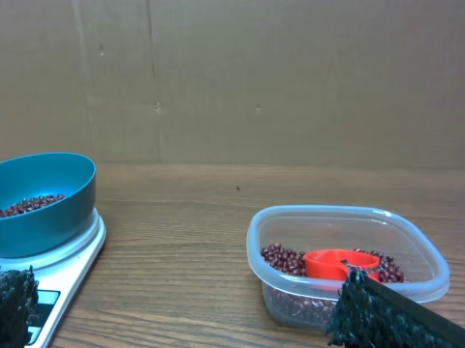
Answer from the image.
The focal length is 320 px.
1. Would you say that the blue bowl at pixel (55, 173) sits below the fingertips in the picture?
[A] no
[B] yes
A
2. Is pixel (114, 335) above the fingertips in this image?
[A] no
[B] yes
A
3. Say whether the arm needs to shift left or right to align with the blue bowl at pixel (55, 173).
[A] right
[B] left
B
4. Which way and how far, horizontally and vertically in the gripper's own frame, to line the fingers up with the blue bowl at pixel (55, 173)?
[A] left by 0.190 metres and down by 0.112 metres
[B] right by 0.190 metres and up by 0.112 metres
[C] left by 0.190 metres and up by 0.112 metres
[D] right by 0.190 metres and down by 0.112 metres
A
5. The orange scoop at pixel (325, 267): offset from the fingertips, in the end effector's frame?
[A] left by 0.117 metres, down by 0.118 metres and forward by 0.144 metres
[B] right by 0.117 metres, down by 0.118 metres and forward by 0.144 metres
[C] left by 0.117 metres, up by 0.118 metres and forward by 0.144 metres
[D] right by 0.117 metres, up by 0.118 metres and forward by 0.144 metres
B
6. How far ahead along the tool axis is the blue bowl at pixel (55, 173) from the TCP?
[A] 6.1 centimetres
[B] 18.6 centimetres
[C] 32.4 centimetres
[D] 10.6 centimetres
C
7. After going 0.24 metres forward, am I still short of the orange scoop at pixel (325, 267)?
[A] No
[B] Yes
A
